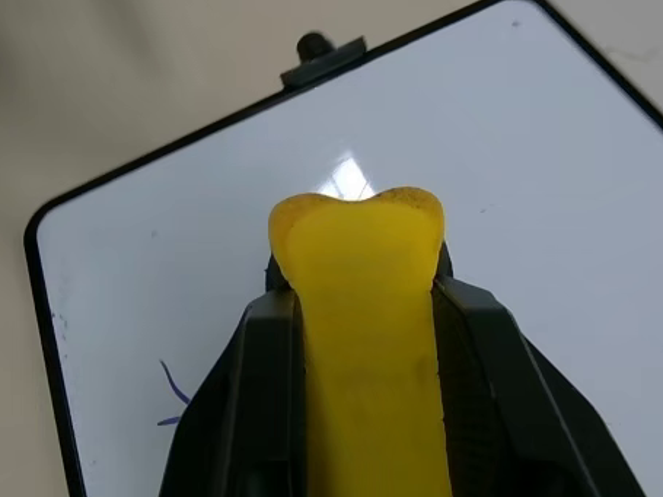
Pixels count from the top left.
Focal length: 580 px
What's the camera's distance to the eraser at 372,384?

The eraser at 372,384 lies at roughly 0.088 meters from the camera.

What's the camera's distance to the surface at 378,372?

The surface at 378,372 lies at roughly 0.089 meters from the camera.

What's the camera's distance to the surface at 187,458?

The surface at 187,458 lies at roughly 0.064 meters from the camera.

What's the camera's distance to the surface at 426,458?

The surface at 426,458 lies at roughly 0.083 meters from the camera.

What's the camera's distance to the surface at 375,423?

The surface at 375,423 lies at roughly 0.085 meters from the camera.

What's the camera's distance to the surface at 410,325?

The surface at 410,325 lies at roughly 0.093 meters from the camera.

